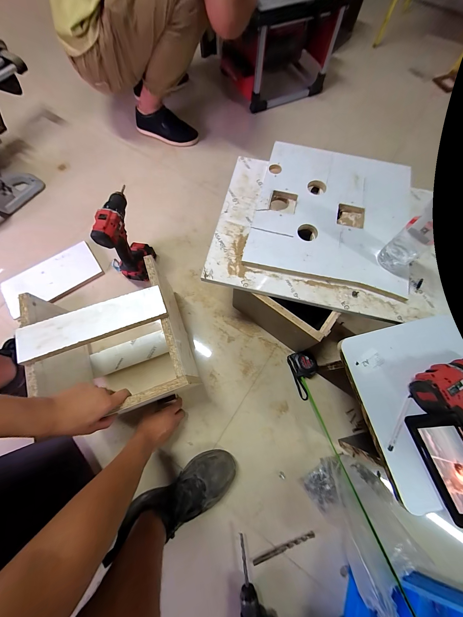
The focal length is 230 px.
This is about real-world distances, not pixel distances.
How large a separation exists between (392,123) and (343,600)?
1.756 m

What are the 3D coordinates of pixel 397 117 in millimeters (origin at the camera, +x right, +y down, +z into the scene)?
(813, -937, 1118)

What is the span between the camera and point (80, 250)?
77.5cm

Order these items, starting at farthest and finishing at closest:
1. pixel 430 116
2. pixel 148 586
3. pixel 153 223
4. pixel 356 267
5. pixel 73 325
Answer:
pixel 430 116 → pixel 153 223 → pixel 356 267 → pixel 73 325 → pixel 148 586

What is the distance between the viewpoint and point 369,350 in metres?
0.460

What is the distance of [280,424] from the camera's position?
62.9cm

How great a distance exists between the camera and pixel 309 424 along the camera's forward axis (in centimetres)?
62.9

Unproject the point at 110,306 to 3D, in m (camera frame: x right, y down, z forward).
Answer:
(-0.258, -0.004, 0.488)

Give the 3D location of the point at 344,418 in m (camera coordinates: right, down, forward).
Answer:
(0.313, 0.302, 0.630)

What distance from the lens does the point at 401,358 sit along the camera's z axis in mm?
455

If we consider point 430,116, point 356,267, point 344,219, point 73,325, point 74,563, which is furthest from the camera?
point 430,116

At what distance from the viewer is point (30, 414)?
331 mm

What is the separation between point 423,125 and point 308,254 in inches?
47.22

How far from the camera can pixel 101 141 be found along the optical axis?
92.5 centimetres

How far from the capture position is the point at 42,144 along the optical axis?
92.3cm

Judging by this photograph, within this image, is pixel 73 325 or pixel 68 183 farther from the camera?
pixel 68 183

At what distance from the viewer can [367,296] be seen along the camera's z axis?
1.729 feet

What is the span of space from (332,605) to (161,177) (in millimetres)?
1334

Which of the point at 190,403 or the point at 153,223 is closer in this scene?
the point at 190,403

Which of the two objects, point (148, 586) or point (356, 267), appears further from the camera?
point (356, 267)

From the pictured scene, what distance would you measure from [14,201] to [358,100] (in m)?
1.589

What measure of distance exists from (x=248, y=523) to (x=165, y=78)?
1312mm

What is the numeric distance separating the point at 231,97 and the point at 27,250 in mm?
1040
